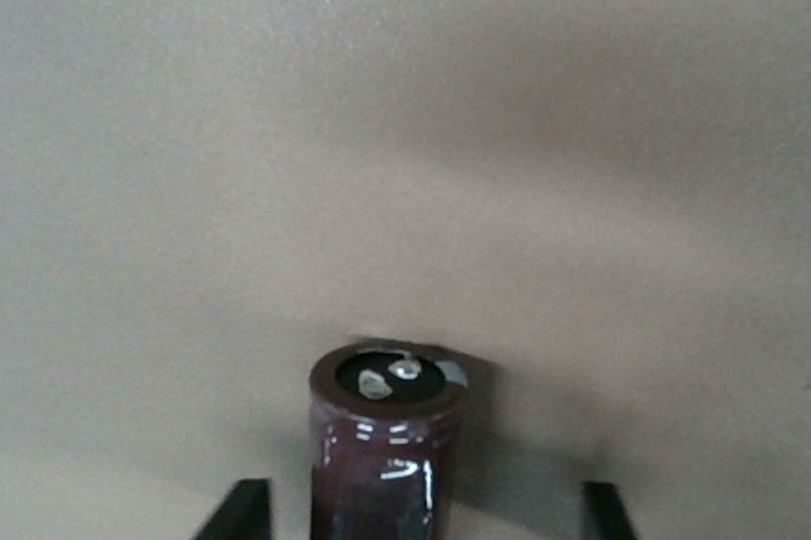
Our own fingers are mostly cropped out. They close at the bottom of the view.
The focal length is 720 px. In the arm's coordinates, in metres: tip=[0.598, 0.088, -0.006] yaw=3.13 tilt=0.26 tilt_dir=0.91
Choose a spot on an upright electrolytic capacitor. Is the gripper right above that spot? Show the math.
Upright electrolytic capacitor: at (381, 507)
Where the gripper would land: (424, 535)
Gap right in the picture ~ -0.001 m
Gap up in the picture ~ 0.027 m
Picture right, in the arm's axes = (cos(yaw), sin(yaw)) = (cos(3.13), sin(3.13)) = (-1.000, 0.012)
Picture up, in the arm's axes = (-sin(yaw), cos(yaw)) = (-0.012, -1.000)
Move = gap right * picture right + gap up * picture up = -0.001 * (-1.000, 0.012) + 0.027 * (-0.012, -1.000) = (0.001, -0.027) m
New position = tip + move = (0.598, 0.088) + (0.001, -0.027) = (0.599, 0.061) m
Length of the move = sqrt(0.001**2 + (-0.027)**2) = 0.027 m
Lined up (within 0.02 m)? 0.027 >= 0.02, so no
